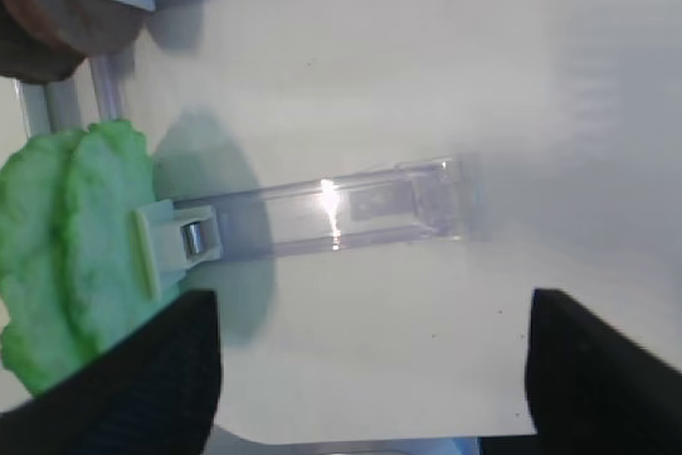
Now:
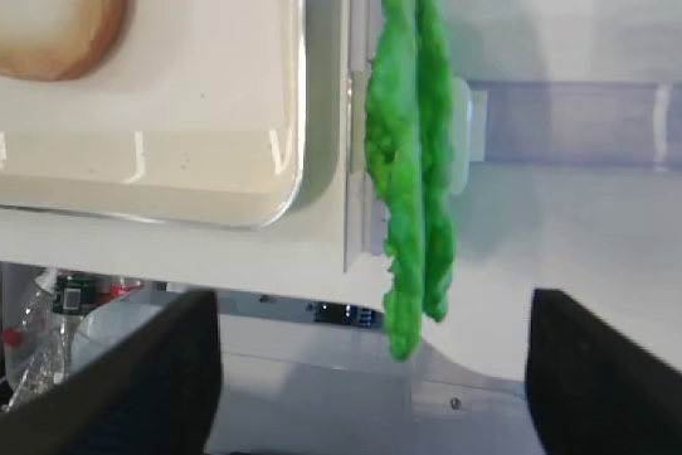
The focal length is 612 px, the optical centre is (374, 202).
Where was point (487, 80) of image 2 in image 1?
[214, 194]
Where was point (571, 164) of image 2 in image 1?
[293, 252]
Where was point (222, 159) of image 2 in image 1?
hidden
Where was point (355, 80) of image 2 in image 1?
hidden
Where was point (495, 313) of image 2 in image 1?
[263, 389]
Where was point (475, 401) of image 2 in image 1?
out of view
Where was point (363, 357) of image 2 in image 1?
[255, 442]
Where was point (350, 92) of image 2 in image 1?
hidden
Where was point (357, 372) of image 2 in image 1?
out of view
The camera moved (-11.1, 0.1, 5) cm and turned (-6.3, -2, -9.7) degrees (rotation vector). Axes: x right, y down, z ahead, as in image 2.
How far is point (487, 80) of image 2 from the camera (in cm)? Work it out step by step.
Same point in image 1: (214, 194)
Lens distortion: small
With the camera's turn undone = (214, 194) rotated by (6.3, 2, 9.7) degrees = (244, 102)
Shift in x = 244 - 487 = -243 px
Pixels from centre = 244 - 374 = -130 px
Depth = (focal length × move right - pixels from centre × move ahead) / shift = (612 × (-11.1) - (-130) × 5) / (-243) = (-6793.2 - (-650)) / (-243) = -6143.2 / (-243) = 25.3 cm
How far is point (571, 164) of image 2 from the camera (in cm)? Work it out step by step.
Same point in image 1: (293, 252)
Lens distortion: small
With the camera's turn undone = (293, 252) rotated by (6.3, 2, 9.7) degrees = (313, 172)
Shift in x = 313 - 571 = -258 px
Pixels from centre = 313 - 374 = -61 px
Depth = (focal length × move right - pixels from centre × move ahead) / shift = (612 × (-11.1) - (-61) × 5) / (-258) = (-6793.2 - (-305)) / (-258) = -6488.2 / (-258) = 25.1 cm
